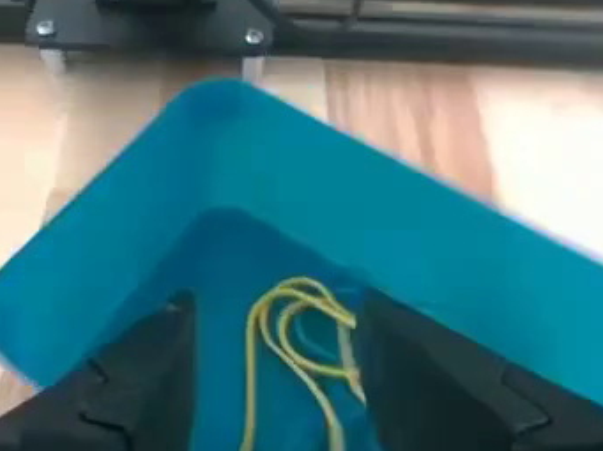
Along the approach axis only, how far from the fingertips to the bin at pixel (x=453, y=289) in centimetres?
Around 10 cm.

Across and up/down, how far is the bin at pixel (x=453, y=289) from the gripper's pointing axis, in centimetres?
8 cm to the right / 5 cm down.

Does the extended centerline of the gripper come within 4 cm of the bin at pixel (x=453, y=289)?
No.

